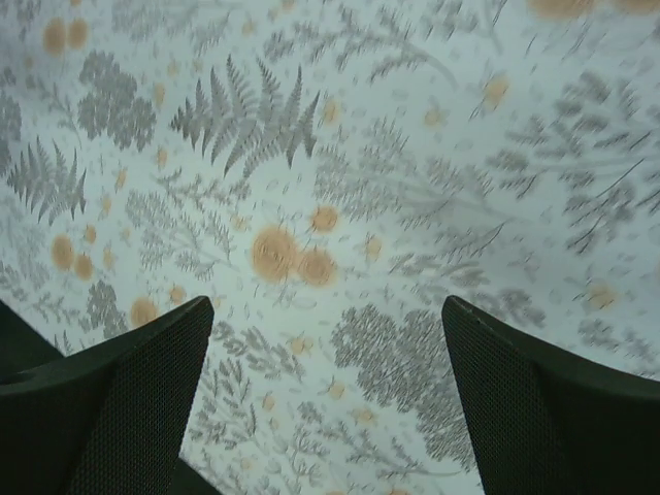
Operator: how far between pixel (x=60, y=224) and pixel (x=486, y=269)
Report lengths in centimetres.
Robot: 45.8 centimeters
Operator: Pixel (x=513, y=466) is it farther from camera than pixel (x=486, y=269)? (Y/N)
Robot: N
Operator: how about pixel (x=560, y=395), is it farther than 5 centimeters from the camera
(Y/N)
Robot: Y
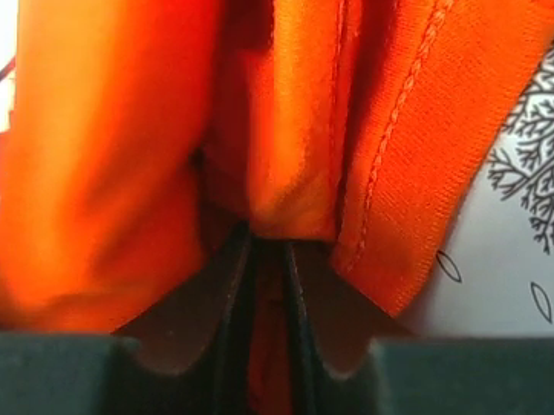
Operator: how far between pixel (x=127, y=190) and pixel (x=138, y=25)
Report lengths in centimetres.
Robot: 2.4 centimeters
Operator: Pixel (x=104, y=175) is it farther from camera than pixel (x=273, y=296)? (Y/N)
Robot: N
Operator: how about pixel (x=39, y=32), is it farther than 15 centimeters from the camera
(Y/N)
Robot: N
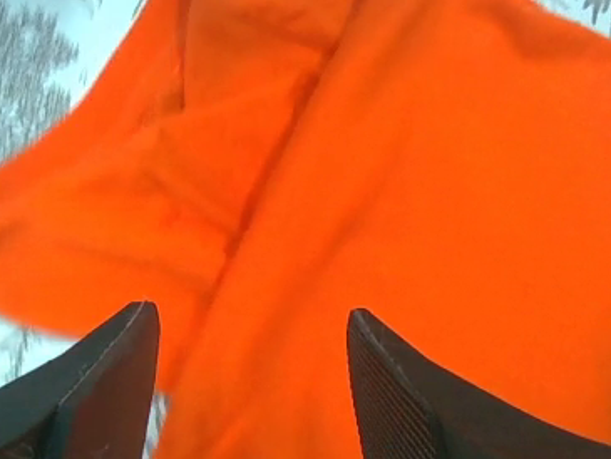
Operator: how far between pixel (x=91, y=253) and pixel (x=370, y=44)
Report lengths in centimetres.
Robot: 12.6 centimeters
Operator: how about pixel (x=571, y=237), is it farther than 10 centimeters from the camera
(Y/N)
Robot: Y
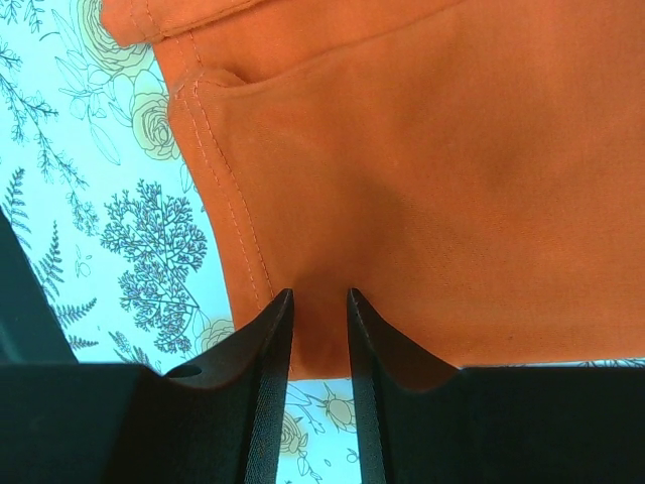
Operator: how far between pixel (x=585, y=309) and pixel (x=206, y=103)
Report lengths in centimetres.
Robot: 14.3 centimeters
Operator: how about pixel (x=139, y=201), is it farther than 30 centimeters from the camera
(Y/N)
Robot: N
